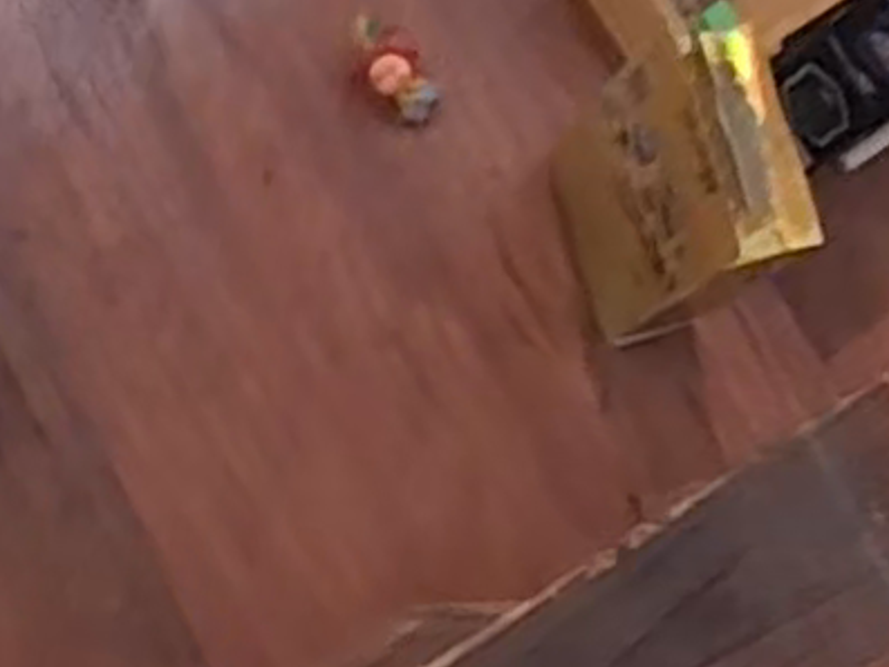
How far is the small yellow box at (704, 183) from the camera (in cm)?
61.9
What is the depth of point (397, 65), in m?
0.653
